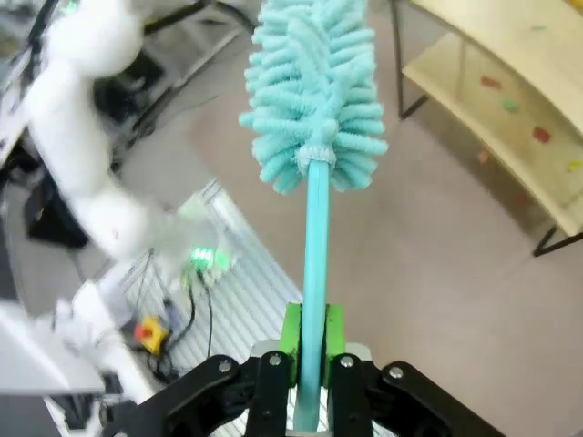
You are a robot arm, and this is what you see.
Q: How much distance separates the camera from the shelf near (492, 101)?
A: About 20.8 inches.
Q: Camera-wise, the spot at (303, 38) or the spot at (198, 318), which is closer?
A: The spot at (303, 38).
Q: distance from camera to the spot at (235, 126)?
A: About 31.7 inches.
